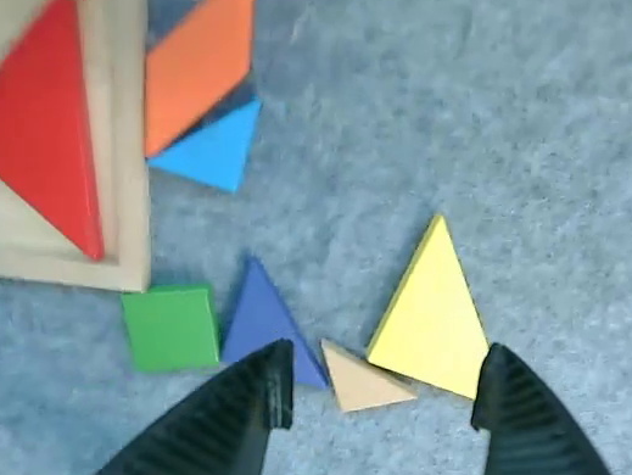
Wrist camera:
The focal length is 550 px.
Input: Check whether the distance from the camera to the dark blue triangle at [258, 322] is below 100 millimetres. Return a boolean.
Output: false
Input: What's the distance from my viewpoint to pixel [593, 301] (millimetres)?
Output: about 223 millimetres
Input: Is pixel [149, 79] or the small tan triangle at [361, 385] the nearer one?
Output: pixel [149, 79]
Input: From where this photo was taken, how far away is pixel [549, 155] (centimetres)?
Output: about 20.4 centimetres
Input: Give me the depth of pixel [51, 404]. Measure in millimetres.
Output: about 248 millimetres
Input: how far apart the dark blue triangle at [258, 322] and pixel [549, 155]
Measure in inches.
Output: about 5.1 inches
